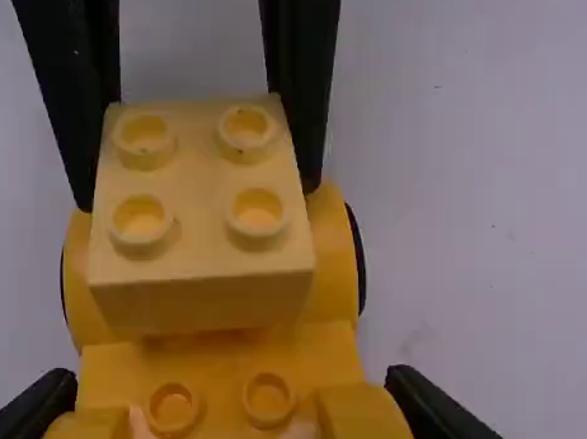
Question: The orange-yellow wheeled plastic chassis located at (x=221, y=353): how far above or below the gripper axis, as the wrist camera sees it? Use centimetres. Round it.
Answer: 1 centimetre up.

